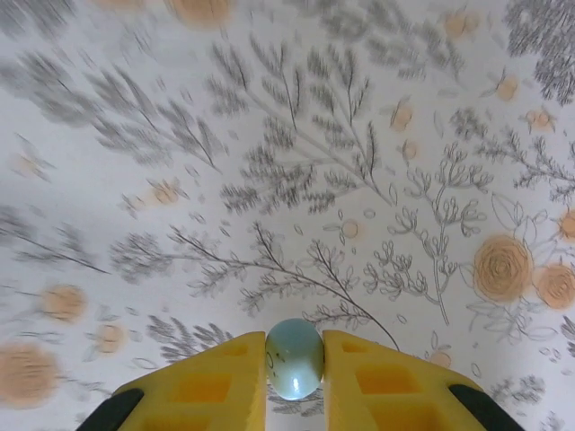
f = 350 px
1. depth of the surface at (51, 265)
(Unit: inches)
approximately 6.4 inches
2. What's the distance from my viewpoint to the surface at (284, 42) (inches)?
approximately 7.1 inches
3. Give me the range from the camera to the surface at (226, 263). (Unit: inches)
approximately 7.0 inches
